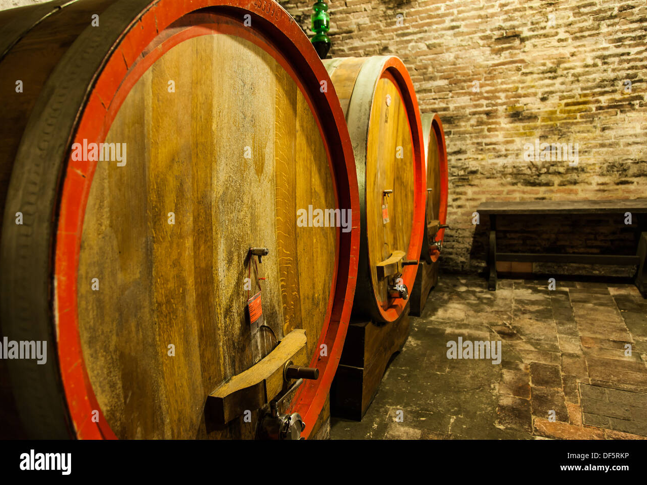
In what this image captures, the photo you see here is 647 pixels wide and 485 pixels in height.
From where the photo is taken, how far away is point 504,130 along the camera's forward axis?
5.36 meters

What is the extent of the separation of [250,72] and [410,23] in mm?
5280

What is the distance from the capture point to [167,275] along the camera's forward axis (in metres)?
0.79

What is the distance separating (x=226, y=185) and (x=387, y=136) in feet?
4.99

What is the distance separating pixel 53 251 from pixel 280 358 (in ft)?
2.16

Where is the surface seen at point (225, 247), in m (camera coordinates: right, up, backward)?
(-0.22, -0.01, -0.96)

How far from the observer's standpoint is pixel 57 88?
1.83 ft

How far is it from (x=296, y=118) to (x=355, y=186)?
0.43 meters

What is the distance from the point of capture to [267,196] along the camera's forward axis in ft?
3.70

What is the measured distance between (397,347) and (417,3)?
460 cm

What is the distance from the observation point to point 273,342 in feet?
3.88

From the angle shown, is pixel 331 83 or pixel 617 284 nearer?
pixel 331 83

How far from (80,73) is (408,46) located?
5.75 m

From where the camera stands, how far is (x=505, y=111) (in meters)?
5.32

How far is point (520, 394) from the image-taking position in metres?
2.62

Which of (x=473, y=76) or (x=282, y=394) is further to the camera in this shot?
(x=473, y=76)

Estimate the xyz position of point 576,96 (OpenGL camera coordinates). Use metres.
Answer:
(3.00, 1.73, -5.01)

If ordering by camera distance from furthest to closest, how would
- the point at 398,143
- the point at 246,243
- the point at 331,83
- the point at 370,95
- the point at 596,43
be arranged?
the point at 596,43
the point at 398,143
the point at 370,95
the point at 331,83
the point at 246,243

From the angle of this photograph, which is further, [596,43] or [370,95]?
[596,43]

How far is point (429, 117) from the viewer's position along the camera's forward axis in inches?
159

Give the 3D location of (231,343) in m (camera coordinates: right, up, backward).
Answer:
(-0.21, -0.24, -0.99)

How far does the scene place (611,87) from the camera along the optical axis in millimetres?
4873

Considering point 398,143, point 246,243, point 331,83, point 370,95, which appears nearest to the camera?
point 246,243
